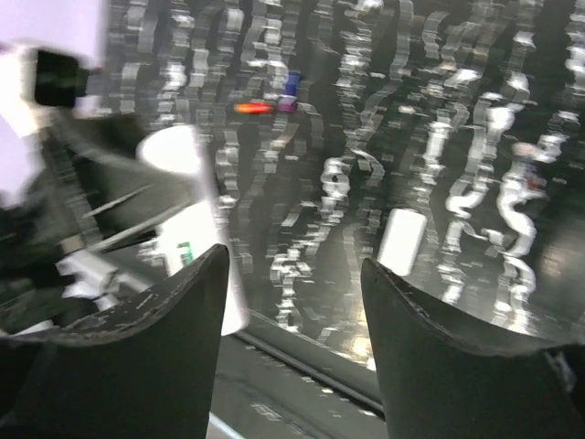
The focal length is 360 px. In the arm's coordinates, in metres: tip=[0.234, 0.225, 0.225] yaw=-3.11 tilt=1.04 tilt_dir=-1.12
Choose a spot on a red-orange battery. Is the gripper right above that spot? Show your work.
Red-orange battery: at (250, 107)
Going straight down, the gripper lands at: (429, 250)
Gap right in the image ≈ -0.204 m
Gap up in the image ≈ 0.172 m
Image right, in the arm's axes = (cos(yaw), sin(yaw)) = (cos(-3.11), sin(-3.11)) = (-1.000, -0.032)
Image up, in the arm's axes = (-sin(yaw), cos(yaw)) = (0.032, -1.000)
Move = gap right * image right + gap up * image up = -0.204 * (-1.000, -0.032) + 0.172 * (0.032, -1.000) = (0.210, -0.165) m
New position = tip + move = (0.234, 0.225) + (0.210, -0.165) = (0.444, 0.060) m
Distance to move = sqrt(0.210^2 + (-0.165)^2) = 0.267 m
Lined up (within 0.02 m)? 0.267 >= 0.02, so no
